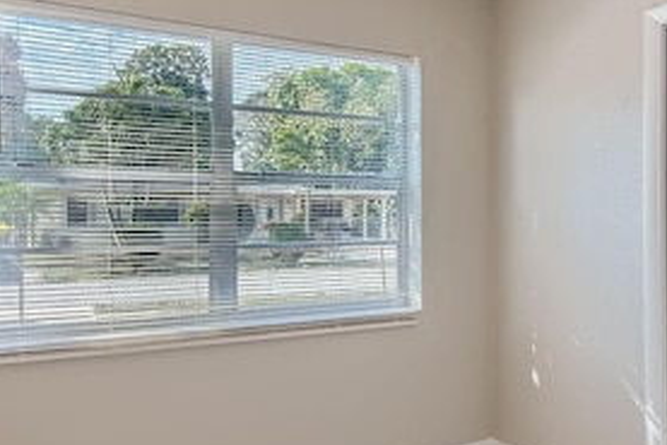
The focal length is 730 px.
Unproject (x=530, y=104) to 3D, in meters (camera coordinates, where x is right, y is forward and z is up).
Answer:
(0.99, 3.55, 0.59)

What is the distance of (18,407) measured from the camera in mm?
2921

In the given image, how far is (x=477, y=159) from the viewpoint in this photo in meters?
3.81

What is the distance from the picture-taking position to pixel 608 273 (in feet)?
10.2

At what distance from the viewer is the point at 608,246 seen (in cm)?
309

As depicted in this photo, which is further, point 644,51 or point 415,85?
point 415,85

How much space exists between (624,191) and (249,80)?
1.71 m

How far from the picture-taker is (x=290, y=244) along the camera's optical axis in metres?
3.44

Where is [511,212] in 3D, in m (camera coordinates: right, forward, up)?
(0.93, 3.70, 0.05)

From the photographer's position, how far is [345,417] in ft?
11.5

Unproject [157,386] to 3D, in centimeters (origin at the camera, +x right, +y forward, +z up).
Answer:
(-68, 313, -66)

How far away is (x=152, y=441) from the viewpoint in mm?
3122

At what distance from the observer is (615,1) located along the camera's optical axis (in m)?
3.03

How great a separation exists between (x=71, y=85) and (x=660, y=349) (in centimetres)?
255

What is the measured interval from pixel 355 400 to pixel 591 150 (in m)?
1.61

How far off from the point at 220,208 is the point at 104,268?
511mm

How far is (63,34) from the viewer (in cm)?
301

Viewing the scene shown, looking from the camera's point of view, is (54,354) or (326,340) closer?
(54,354)

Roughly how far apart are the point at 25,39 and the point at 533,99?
2189 mm

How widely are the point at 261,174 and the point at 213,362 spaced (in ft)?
2.73
